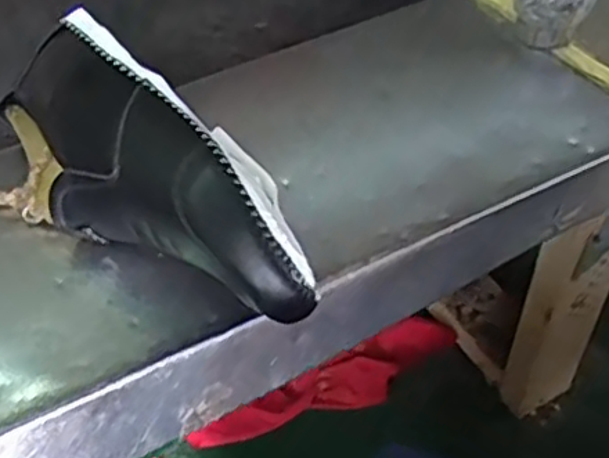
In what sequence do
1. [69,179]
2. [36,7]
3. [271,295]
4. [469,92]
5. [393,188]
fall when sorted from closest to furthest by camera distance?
[271,295] < [69,179] < [393,188] < [469,92] < [36,7]

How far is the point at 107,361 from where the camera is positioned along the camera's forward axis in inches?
16.95

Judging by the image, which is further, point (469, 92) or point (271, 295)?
point (469, 92)

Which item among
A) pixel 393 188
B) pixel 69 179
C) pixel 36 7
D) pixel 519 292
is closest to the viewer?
pixel 69 179

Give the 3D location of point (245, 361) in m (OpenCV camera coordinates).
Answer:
(-0.033, 0.075, 0.444)

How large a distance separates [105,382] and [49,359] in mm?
37

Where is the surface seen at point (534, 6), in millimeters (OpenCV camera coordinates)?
(171, -165, 599)

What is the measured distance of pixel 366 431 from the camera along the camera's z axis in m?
1.191

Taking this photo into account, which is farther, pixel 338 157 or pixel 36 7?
pixel 36 7

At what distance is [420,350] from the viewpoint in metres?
1.198

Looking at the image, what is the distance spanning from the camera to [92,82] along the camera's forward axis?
1.540 ft

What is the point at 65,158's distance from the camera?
45.7cm

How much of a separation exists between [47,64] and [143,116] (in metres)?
0.100

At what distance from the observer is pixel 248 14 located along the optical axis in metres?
0.734

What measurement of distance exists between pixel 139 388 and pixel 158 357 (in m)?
0.019

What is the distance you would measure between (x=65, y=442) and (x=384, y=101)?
308mm

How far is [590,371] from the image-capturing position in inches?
47.27

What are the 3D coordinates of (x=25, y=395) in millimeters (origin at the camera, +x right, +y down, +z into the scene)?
(-147, 88, 411)

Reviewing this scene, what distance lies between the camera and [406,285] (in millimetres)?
485

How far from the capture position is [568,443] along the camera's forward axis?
1.140 m

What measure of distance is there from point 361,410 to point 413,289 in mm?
746

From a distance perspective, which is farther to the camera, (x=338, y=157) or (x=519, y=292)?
(x=519, y=292)

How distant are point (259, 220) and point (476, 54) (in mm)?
306
